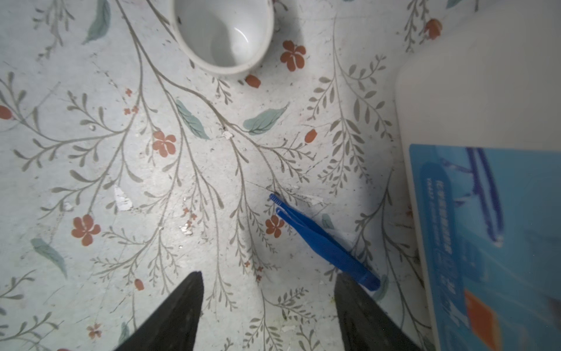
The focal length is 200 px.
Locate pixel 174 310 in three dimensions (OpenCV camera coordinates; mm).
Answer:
(-33, 45, 67)

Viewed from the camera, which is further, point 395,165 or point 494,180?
point 395,165

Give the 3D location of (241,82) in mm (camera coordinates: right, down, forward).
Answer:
(-18, -52, 123)

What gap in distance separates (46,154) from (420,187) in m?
0.229

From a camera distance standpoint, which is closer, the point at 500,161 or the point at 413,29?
the point at 500,161

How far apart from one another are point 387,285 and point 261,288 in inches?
3.80

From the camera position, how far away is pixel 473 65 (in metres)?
0.078

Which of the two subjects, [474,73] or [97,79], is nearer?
[474,73]

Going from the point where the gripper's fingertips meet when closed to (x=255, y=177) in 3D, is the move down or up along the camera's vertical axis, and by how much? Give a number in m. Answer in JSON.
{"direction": "up", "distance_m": 0.046}

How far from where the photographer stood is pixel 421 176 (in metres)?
0.117

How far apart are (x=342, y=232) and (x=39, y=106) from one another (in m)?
0.205

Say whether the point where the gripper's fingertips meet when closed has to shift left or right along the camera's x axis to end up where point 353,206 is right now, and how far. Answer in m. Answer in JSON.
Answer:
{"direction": "right", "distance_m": 0.060}

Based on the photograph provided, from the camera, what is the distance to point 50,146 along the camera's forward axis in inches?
4.69

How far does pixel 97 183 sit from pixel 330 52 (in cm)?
16.6

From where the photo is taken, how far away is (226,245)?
0.136m

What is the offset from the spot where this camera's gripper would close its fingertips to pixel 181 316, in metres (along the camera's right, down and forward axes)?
(-0.030, -0.003, -0.026)

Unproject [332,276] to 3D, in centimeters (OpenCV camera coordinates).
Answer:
(4.6, 7.3, 14.6)

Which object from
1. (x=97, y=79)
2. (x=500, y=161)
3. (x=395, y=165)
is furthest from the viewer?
(x=395, y=165)

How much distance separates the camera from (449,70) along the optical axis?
89 millimetres

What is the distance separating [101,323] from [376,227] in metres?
0.205

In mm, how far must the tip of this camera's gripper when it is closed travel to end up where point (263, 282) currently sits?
54

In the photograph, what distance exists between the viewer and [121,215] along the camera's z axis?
0.128 meters

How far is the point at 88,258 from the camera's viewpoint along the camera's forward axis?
130 mm

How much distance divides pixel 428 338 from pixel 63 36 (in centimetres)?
32.3

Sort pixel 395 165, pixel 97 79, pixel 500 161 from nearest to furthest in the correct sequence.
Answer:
pixel 500 161 < pixel 97 79 < pixel 395 165

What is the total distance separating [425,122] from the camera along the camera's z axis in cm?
10.6

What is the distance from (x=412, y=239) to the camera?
14.7cm
